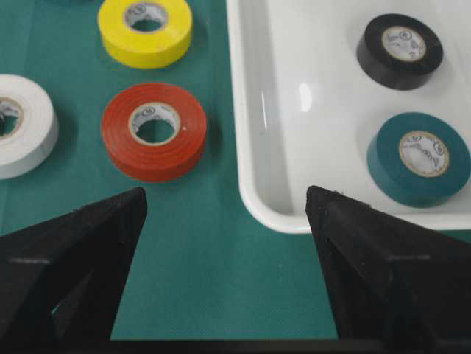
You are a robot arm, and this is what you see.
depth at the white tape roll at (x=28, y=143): 31.6 cm.
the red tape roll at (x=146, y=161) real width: 7.0 cm.
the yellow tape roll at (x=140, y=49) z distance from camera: 36.2 cm.
